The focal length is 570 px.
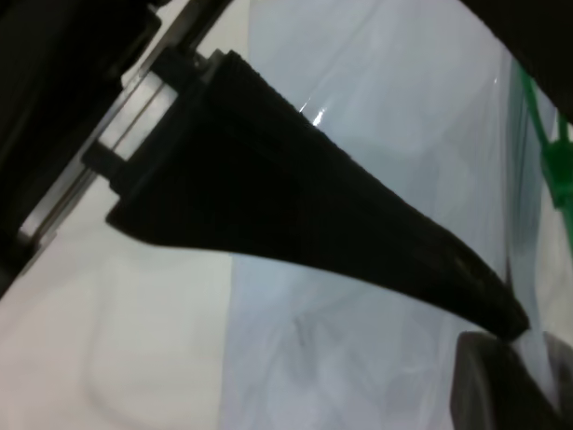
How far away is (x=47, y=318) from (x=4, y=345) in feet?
0.101

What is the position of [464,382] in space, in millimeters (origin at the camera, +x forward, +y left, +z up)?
(105, -33, -31)

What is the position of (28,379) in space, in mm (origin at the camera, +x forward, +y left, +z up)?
(318, 144, -92)

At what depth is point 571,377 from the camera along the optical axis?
10.8cm

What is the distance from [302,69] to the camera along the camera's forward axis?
1.094 feet

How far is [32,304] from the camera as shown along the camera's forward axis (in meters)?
0.336

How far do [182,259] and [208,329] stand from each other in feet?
0.143

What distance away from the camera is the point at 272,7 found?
0.363 metres

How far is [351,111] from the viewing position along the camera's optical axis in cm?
29.9

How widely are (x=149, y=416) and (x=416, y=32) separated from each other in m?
0.243

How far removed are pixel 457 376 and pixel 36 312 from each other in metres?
0.287

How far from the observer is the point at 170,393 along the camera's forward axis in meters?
0.286

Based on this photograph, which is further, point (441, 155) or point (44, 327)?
point (44, 327)

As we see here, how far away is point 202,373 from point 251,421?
0.040m

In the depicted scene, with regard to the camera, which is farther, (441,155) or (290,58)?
(290,58)

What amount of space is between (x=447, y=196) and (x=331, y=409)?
0.348 feet

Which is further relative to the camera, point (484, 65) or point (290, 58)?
point (290, 58)

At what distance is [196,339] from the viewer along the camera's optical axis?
293mm

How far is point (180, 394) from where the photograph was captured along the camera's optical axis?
0.935 feet

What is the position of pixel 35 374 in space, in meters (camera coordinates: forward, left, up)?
(0.317, 0.139, -0.089)

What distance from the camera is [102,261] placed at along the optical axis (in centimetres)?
33.1
